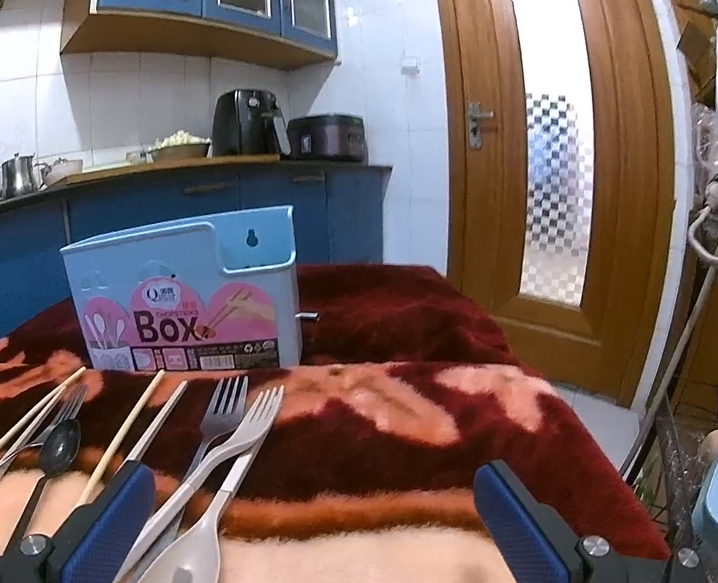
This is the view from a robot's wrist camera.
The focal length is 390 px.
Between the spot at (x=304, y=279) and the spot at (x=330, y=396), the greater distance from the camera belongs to the spot at (x=304, y=279).
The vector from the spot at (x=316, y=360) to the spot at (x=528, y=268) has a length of 127 cm.
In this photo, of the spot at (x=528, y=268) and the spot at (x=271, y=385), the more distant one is the spot at (x=528, y=268).
